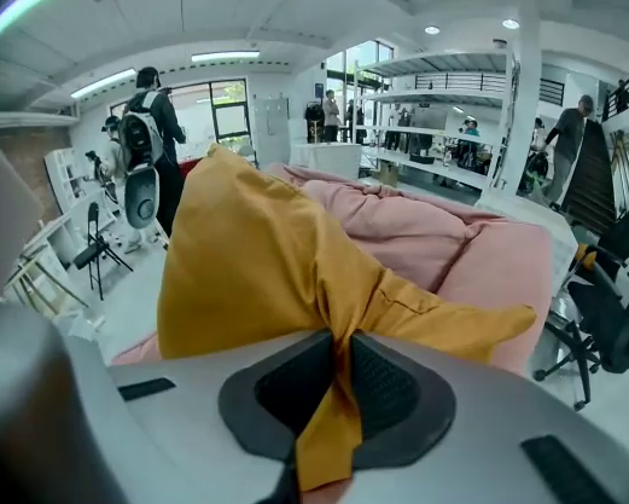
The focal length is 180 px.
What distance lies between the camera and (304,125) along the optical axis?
4.34 meters

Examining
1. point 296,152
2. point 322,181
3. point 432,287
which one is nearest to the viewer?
point 432,287

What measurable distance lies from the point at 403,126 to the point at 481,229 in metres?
2.21

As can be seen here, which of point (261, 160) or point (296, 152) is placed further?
point (261, 160)

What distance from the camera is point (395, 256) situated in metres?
0.27

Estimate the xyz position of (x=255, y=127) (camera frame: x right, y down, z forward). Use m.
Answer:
(-1.513, -2.961, 3.877)

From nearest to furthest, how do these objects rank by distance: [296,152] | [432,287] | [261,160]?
[432,287], [296,152], [261,160]

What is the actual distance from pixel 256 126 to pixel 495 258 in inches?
198.83

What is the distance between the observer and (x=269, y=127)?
13.157ft

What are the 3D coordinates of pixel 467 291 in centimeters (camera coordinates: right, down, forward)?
(20.0, 5.6, 19.1)

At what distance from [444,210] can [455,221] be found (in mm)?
30

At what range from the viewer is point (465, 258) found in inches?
8.29

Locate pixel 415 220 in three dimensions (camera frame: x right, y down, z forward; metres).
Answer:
(0.157, -0.048, 0.255)

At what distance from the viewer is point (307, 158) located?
7.086 ft

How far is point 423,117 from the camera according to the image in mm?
1461

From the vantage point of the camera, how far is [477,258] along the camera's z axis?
0.20 metres

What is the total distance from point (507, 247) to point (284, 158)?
5.18 m

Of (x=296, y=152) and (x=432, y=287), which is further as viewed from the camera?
(x=296, y=152)

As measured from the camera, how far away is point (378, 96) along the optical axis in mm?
1717

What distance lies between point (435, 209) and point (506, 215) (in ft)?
2.92

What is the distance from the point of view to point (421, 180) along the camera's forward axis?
2.29m

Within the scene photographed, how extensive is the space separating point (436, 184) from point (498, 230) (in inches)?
100.11
